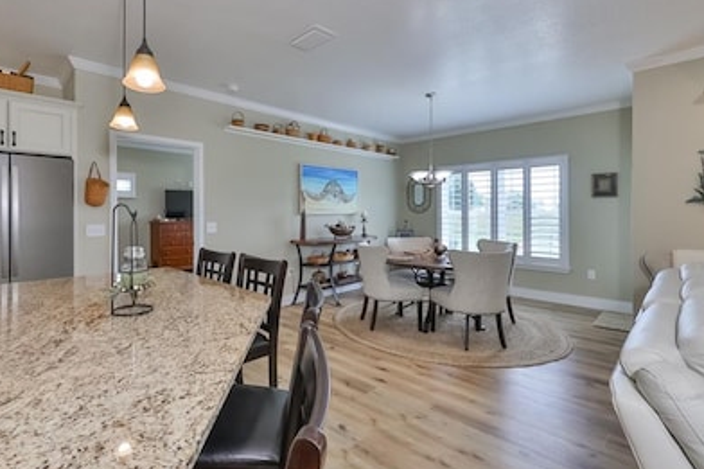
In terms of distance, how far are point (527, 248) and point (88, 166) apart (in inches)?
224

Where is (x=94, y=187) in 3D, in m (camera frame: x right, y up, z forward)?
(-2.24, 0.41, 3.11)

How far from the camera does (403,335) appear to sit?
4.11 meters

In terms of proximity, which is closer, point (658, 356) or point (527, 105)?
point (658, 356)

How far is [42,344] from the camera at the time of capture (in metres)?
1.08

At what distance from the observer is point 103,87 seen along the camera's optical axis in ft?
10.7

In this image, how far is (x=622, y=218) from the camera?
5439mm

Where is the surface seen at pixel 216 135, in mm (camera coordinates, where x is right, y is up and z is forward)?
(-1576, 1129, 4242)

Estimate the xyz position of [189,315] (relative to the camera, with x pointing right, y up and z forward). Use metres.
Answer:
(-0.64, -0.30, 1.46)

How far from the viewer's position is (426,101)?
491 centimetres

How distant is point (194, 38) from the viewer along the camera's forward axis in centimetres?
287

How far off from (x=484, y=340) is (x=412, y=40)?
2.81m

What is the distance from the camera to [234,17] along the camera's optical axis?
8.51 feet

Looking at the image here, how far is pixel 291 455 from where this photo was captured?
0.59m

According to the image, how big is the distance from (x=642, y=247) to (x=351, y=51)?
10.4 ft

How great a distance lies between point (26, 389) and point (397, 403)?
2274 millimetres

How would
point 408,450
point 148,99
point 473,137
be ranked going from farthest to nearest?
point 473,137 > point 148,99 > point 408,450

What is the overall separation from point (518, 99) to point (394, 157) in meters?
2.45

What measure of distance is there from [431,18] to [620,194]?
3.89 m

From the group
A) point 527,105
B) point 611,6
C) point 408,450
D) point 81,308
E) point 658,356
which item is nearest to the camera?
point 658,356

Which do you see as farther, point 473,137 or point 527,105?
point 473,137

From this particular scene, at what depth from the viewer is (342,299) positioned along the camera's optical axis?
5709mm

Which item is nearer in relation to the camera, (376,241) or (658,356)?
(658,356)
